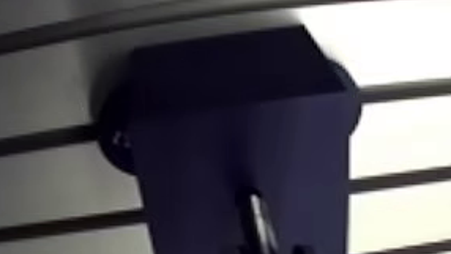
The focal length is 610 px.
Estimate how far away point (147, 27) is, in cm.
24.9
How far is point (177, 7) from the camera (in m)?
0.25
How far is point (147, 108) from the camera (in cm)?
20.2
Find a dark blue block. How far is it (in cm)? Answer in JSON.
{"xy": [245, 112], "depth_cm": 19.4}
